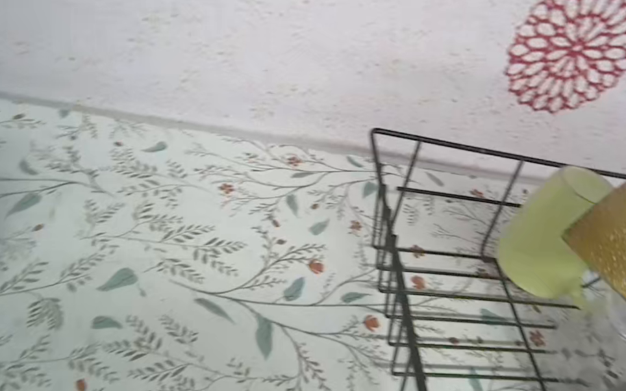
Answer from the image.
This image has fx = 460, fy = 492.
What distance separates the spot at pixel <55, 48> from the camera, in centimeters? About 51.0 centimeters.
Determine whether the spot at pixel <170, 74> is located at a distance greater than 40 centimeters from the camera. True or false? True.
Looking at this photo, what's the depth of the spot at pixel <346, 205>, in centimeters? About 49.7 centimeters.
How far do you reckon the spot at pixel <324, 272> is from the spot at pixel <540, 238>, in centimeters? About 20.1 centimeters.
